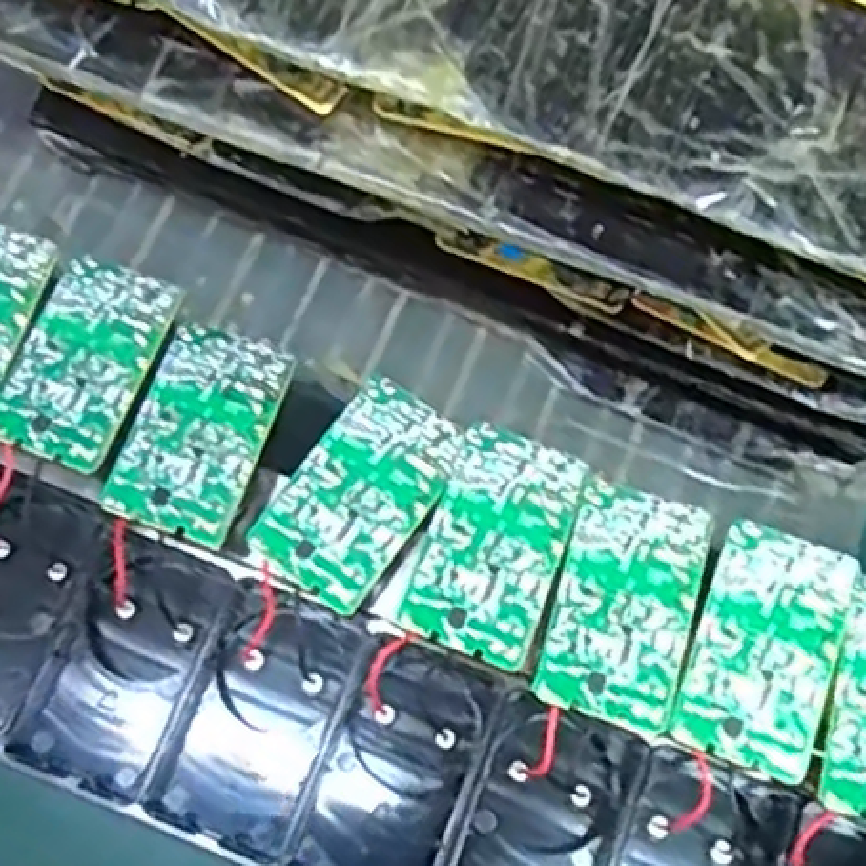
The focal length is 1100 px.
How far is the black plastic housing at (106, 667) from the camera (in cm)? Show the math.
Opposite edges: (179, 551), (71, 779)
Physical size ≈ 7.6 cm
Size in pixels = √((179 − 71)² + (779 − 551)²) = 252 px
Distance = focal length × physical size / size in pixels = 1100 × 7.6 / 252 = 33.2 cm
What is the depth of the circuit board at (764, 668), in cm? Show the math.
Opposite edges: (798, 536), (732, 765)
Physical size ≈ 6.5 cm
Size in pixels = √((798 − 732)² + (765 − 536)²) = 238 px
Distance = focal length × physical size / size in pixels = 1100 × 6.5 / 238 = 30.0 cm
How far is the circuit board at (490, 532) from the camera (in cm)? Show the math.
Opposite edges: (525, 437), (453, 650)
Physical size ≈ 6.3 cm
Size in pixels = √((525 − 453)² + (650 − 437)²) = 225 px
Distance = focal length × physical size / size in pixels = 1100 × 6.3 / 225 = 30.8 cm
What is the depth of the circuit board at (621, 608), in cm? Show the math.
Opposite edges: (654, 496), (595, 718)
Physical size ≈ 6.4 cm
Size in pixels = √((654 − 595)² + (718 − 496)²) = 230 px
Distance = focal length × physical size / size in pixels = 1100 × 6.4 / 230 = 30.6 cm
